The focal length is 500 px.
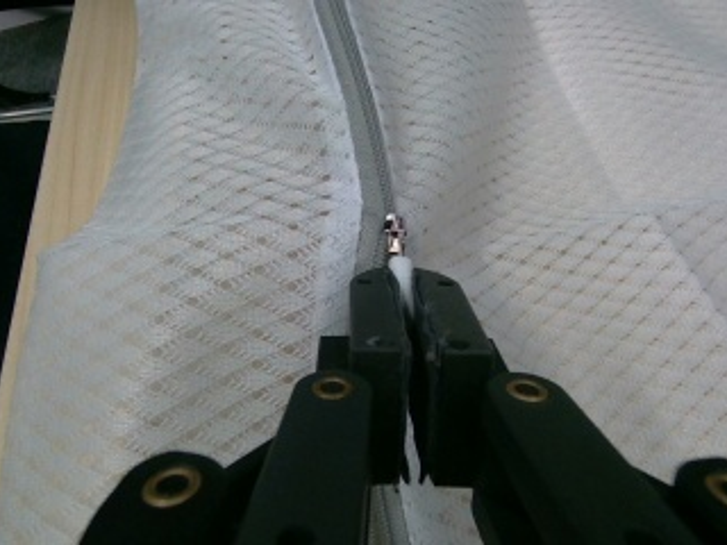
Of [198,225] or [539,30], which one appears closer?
[198,225]

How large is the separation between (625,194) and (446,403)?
0.449ft

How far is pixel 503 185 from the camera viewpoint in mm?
175

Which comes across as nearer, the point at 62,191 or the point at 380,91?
the point at 380,91

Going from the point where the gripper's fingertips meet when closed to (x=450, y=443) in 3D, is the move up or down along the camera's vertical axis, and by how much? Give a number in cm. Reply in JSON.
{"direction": "down", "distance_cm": 2.0}

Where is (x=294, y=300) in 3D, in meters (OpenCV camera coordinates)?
(-0.017, 0.007, 0.120)

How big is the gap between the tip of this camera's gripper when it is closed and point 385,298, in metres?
0.022

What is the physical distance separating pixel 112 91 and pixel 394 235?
159 mm

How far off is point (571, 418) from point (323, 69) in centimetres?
13.0

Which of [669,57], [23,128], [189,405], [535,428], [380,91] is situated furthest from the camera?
[23,128]

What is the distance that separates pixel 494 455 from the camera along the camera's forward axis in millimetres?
70

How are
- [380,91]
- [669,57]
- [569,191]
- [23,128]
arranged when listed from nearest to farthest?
1. [380,91]
2. [569,191]
3. [669,57]
4. [23,128]

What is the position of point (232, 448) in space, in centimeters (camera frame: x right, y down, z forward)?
(-2.9, 4.0, 11.0)

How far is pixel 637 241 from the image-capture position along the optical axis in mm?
163

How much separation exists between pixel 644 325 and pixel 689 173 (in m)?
0.068

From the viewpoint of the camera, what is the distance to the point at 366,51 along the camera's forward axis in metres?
0.160

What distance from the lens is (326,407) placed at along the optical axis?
0.065m

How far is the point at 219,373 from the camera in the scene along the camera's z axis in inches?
5.09

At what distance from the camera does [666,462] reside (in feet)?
0.425

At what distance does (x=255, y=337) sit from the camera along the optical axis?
125 millimetres

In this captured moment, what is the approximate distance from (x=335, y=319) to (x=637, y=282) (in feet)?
0.326

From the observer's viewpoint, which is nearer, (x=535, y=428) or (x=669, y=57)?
(x=535, y=428)

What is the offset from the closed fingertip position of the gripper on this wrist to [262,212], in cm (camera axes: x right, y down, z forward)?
(-3.3, -2.3, 1.9)

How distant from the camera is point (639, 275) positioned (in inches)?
6.15

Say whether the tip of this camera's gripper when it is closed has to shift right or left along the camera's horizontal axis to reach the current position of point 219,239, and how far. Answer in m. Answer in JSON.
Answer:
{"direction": "left", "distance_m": 0.047}

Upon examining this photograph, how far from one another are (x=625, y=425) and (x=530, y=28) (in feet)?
0.554

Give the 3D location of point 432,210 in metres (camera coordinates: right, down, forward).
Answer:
(0.022, -0.020, 0.157)
